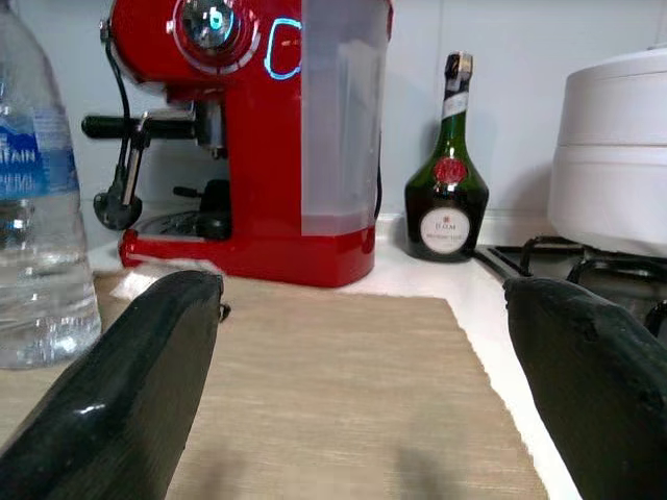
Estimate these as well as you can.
Input: Which is farther from the spot the photo was taken from, the surface at x=240, y=50 or the surface at x=526, y=321?
Output: surface at x=240, y=50
Input: From the surface at x=526, y=321, how far is the surface at x=240, y=50, in centimetres? Roughly is fine.
Output: 33
Input: How far off is the surface at x=247, y=48 from whoever took this picture, in centimetres? Roughly is fine.
Output: 35
Input: the surface at x=132, y=76 further from lens than the surface at x=606, y=380
True or false?
Output: true
Input: How far from the camera would you say the surface at x=298, y=211 is, in centimetres? Roughly is fine.
Output: 38
Input: The surface at x=27, y=220: more than 40 centimeters from the lens or not? True or false?
Output: false
